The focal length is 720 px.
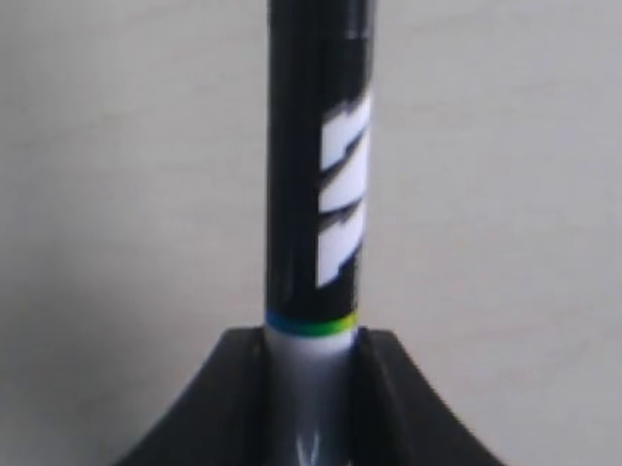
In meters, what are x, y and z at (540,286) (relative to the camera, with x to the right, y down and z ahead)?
(0.047, 0.011, 0.150)

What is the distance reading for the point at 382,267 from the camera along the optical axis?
0.481 feet

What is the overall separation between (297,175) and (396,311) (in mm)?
69

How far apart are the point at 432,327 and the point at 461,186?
3.0cm

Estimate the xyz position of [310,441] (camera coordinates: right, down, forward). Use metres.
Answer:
(0.000, 0.029, 0.102)

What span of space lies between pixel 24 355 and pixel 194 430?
0.244ft

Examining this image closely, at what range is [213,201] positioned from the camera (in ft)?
0.464

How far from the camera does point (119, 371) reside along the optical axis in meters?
0.148

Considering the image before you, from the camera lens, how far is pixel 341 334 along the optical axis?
0.097 meters

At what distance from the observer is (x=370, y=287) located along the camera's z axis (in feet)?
0.483

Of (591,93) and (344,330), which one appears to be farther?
(591,93)

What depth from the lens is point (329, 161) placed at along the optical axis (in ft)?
0.280

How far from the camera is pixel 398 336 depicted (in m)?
0.150

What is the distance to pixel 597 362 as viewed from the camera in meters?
0.154

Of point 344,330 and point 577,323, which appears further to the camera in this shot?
point 577,323

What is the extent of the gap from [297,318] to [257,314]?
2.13 inches

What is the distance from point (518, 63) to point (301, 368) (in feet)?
0.256

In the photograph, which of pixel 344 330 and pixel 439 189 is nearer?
pixel 344 330

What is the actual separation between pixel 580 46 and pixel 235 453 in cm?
10.3

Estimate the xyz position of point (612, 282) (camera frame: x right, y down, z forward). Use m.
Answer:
(0.062, 0.010, 0.151)

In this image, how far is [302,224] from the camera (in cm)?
8.9
